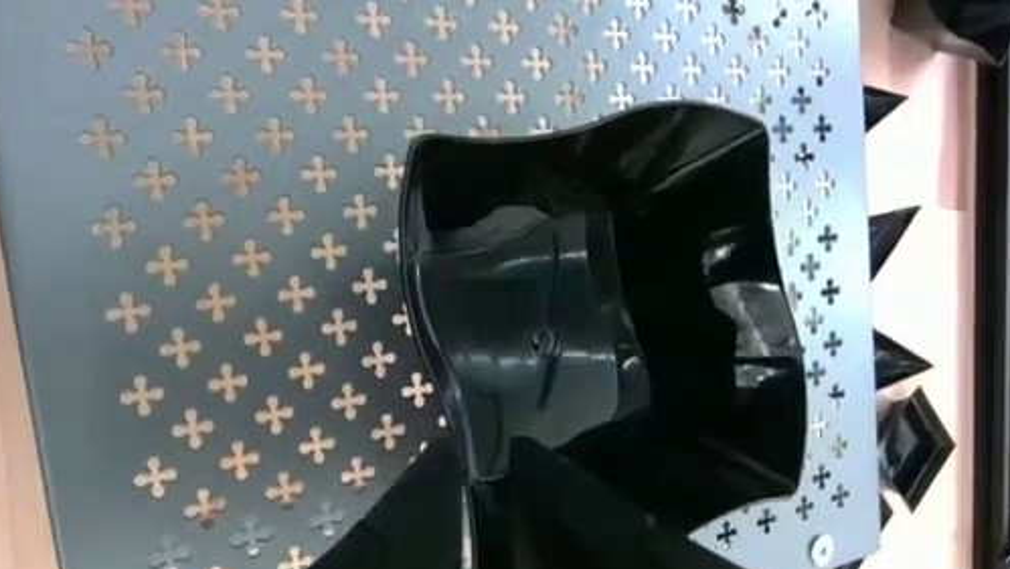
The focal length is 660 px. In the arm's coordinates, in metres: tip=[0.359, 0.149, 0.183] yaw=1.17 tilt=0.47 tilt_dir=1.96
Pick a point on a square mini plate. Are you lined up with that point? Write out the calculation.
Square mini plate: at (642, 347)
Where the gripper would land: (413, 434)
Offset right in the image ≈ 0.043 m
Offset up in the image ≈ 0.021 m
Image right, in the arm's axes = (cos(yaw), sin(yaw)) = (cos(1.17), sin(1.17)) = (0.390, 0.921)
Image up, in the arm's axes = (-sin(yaw), cos(yaw)) = (-0.921, 0.390)
Move = offset right × image right + offset up × image up = 0.043 × (0.390, 0.921) + 0.021 × (-0.921, 0.390) = (-0.003, 0.048) m
Target = tip + move = (0.359, 0.149) + (-0.003, 0.048) = (0.356, 0.197) m
Distance to move = √((-0.003)² + 0.048²) = 0.048 m
Lined up (within 0.02 m)? 0.048 ≥ 0.02, so no
